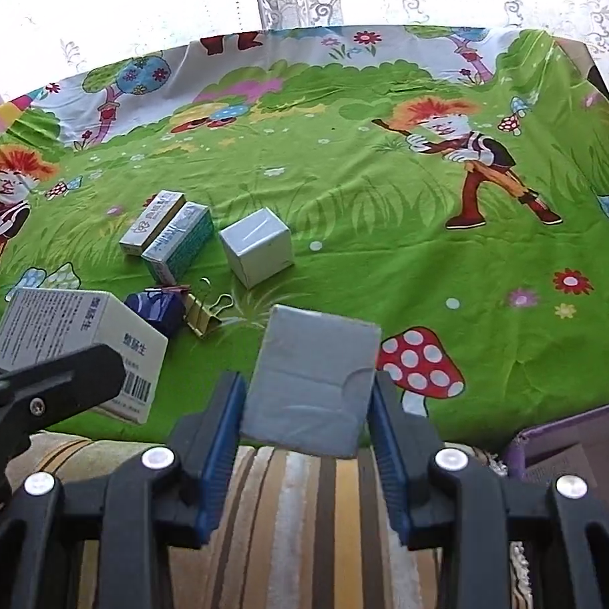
Comparing the white slim box seen at (150, 222) with the plain grey box seen at (311, 379), the object at greater depth is the white slim box.
Looking at the striped sofa cover seen at (288, 558) and the teal box seen at (177, 242), the one further back is the teal box.
In the comparison between the silver cube box seen at (257, 245) and the green cartoon tablecloth seen at (367, 206), the closer to the camera is the silver cube box.
To fit around the plain grey box seen at (311, 379), the fingers should spread three centimetres.
